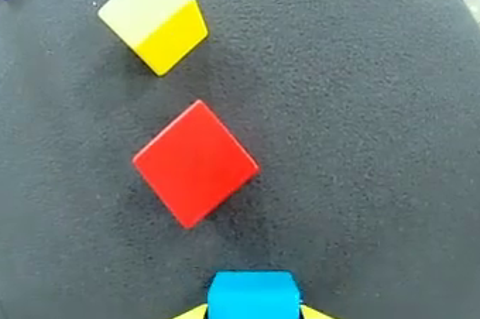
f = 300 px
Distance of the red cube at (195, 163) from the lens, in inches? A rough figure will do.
4 inches.
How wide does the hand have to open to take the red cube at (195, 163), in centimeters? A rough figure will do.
3 centimeters.
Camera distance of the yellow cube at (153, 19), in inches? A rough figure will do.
3 inches.
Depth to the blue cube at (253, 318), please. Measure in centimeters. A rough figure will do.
9 centimeters.
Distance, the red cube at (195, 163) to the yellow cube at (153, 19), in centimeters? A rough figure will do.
6 centimeters.
